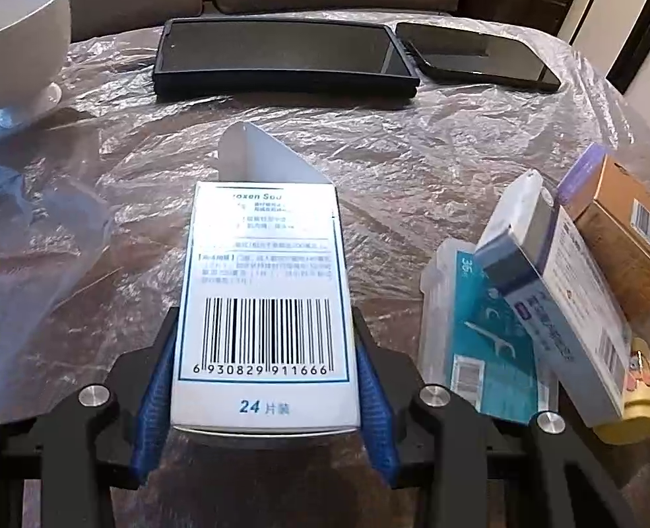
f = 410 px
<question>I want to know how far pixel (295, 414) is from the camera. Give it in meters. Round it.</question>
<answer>0.08</answer>
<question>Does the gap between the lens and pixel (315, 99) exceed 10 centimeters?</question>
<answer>Yes.</answer>
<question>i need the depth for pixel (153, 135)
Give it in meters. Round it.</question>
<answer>0.18</answer>
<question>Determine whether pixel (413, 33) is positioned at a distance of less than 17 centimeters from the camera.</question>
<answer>No.</answer>
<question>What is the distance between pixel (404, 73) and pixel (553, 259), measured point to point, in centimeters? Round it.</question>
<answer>15</answer>
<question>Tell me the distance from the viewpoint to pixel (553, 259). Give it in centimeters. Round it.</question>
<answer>12</answer>
